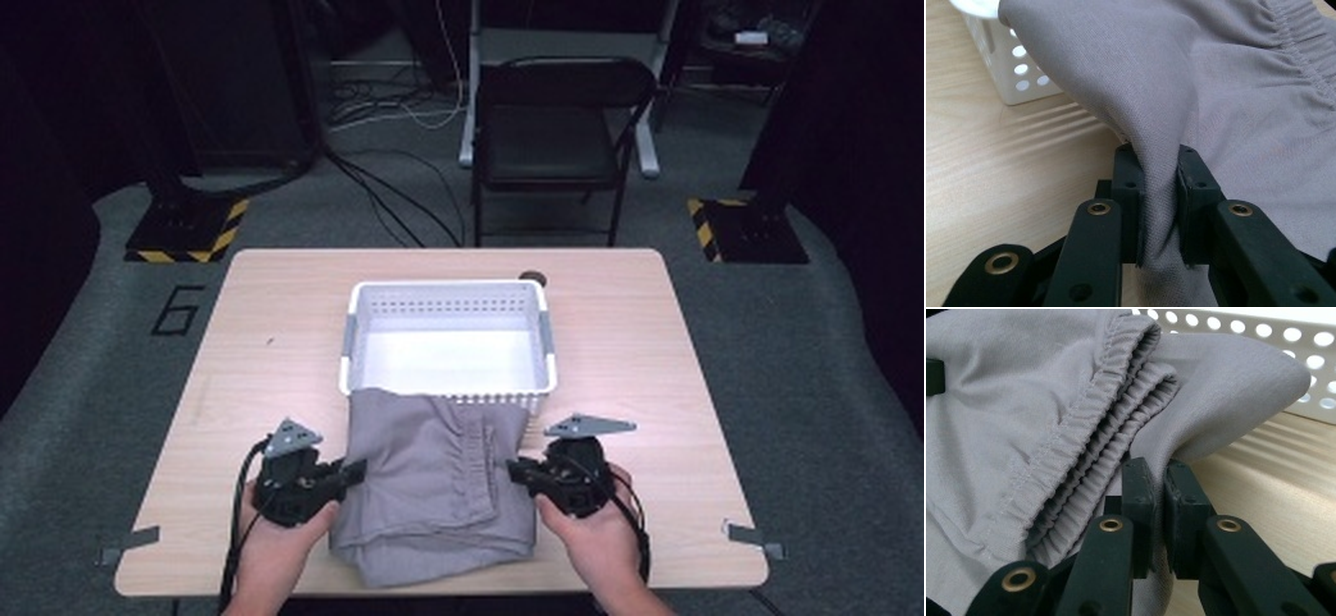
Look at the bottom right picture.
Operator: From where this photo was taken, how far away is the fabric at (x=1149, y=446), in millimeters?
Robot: 111 mm
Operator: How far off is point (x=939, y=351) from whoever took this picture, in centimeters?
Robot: 17.7 cm
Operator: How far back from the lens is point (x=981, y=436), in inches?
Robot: 7.1 in
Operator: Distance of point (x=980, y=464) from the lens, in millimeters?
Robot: 176 mm
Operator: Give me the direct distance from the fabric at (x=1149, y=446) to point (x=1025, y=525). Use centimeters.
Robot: 6.7 cm
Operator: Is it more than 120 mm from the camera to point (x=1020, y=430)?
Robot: yes
